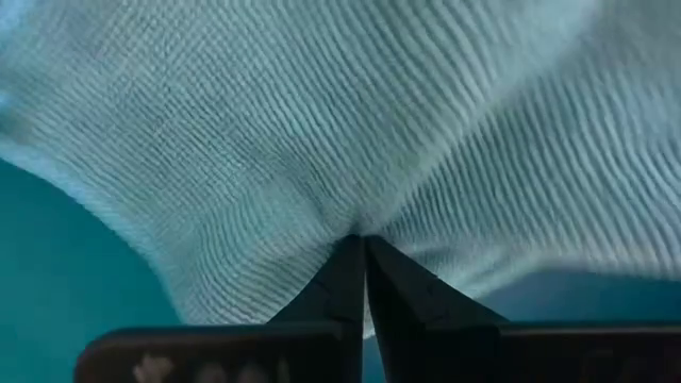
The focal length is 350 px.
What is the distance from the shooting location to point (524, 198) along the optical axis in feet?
0.341

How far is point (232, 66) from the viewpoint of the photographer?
0.100 meters

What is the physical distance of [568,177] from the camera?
0.326 feet

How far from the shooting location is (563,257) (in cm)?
10.6

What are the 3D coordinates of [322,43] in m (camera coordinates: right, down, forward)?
(-0.004, -0.040, 0.094)

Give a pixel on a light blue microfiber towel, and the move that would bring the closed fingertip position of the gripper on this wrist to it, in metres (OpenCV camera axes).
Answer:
[351,117], offset (-0.007, -0.039, -0.010)

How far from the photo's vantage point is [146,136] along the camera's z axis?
0.358 ft

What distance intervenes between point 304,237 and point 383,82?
0.052 metres

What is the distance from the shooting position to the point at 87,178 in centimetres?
11.5

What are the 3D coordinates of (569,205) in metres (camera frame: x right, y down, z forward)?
(0.068, 0.005, 0.102)

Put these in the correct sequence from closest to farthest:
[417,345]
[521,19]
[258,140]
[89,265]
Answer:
[417,345]
[521,19]
[258,140]
[89,265]

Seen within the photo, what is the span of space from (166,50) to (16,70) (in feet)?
0.145

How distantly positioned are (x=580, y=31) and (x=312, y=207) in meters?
0.086

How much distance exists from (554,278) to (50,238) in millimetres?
189

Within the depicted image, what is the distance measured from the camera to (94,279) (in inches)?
5.37

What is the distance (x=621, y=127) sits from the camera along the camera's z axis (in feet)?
0.306

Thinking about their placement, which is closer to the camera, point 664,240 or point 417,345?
point 417,345

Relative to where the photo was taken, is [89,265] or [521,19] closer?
[521,19]
